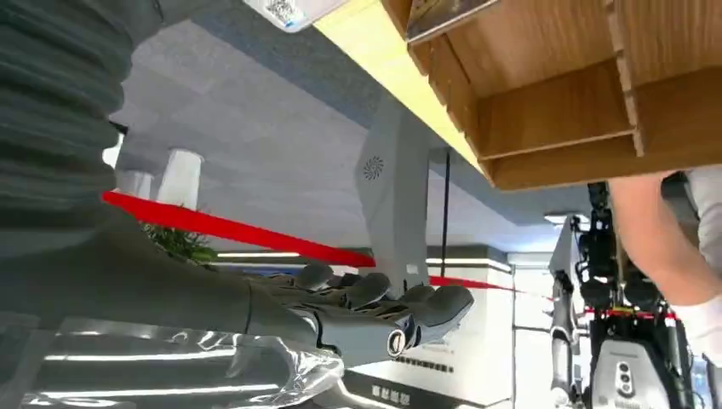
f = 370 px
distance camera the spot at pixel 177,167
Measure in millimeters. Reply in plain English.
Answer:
From the viewpoint of this photo, the spot at pixel 177,167 is 2748 millimeters away.
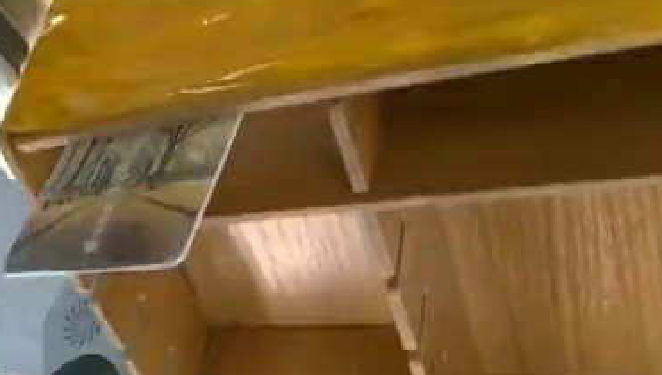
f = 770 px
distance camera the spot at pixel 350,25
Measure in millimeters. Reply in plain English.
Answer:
From the viewpoint of this photo, the spot at pixel 350,25 is 174 millimeters away.
